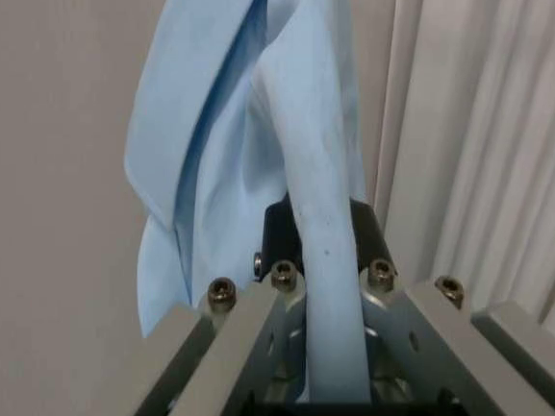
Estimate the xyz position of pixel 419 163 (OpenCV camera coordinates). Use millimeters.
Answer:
(264, -62, 574)

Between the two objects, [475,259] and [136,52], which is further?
[475,259]

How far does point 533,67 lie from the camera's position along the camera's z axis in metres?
0.409

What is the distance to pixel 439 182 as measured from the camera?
0.553 m

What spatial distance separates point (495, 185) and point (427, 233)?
150mm

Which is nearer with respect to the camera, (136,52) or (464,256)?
(136,52)

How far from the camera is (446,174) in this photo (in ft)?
1.766

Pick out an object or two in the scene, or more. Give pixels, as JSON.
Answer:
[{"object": "shirt", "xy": [228, 113]}]

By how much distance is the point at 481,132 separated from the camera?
1.561 feet

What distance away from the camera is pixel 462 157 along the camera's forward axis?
507mm

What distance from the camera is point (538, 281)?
46.6 centimetres

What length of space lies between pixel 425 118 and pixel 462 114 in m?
0.061

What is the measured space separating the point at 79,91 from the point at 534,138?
598 mm

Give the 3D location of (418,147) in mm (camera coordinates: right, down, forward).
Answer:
(259, -84, 567)

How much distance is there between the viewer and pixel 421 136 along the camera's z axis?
1.824 ft

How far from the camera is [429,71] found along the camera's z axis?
51.5cm

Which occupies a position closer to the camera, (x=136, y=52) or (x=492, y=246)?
(x=136, y=52)

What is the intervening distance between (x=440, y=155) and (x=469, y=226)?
0.104 metres
